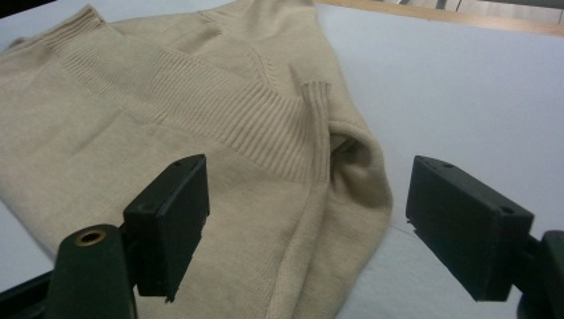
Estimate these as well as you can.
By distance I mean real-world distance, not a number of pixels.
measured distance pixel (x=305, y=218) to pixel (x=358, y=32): 25.3 cm
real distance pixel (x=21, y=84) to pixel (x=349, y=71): 32.9 cm
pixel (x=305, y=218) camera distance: 16.5 cm
